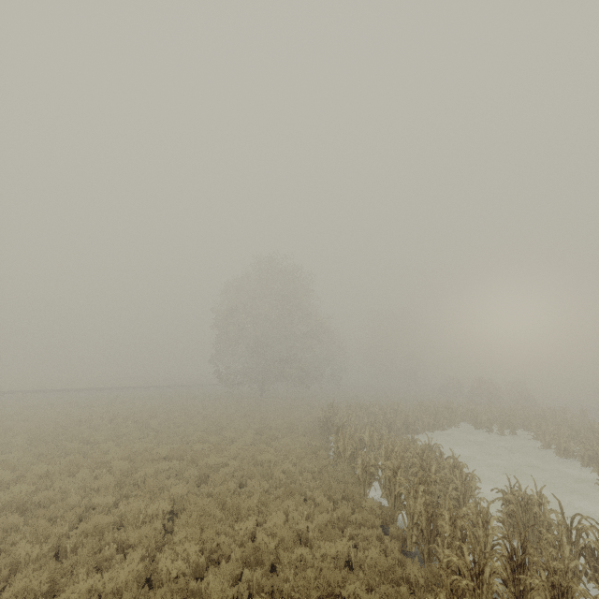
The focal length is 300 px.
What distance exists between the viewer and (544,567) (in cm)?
537

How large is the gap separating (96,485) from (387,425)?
52.8ft

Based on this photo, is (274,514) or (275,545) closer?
(275,545)

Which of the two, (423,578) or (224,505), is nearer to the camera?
(423,578)

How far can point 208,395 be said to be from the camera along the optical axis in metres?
34.9

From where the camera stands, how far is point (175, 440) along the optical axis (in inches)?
637

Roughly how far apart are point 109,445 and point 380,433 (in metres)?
14.4

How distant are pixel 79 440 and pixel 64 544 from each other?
10235mm

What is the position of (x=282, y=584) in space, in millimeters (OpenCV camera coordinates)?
(-345, 5683, 5973)

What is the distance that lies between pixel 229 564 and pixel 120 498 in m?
5.73

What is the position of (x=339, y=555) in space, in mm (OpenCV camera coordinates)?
(919, 5916, 6922)

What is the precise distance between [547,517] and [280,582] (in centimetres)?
722

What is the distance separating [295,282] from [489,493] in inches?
1050

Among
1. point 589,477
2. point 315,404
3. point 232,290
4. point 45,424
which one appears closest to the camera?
point 589,477

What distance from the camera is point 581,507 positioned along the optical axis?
1222cm

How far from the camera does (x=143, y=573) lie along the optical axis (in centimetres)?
598

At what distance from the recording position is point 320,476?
11633 millimetres

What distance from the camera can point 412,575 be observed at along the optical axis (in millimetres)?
6090

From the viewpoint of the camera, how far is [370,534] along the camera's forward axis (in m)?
7.96

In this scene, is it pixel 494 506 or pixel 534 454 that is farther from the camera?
pixel 534 454

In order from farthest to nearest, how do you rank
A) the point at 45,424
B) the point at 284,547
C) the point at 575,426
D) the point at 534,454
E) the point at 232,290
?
the point at 232,290 > the point at 575,426 > the point at 534,454 > the point at 45,424 > the point at 284,547

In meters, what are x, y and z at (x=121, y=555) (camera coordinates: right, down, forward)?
(-4.05, 5.82, 6.80)
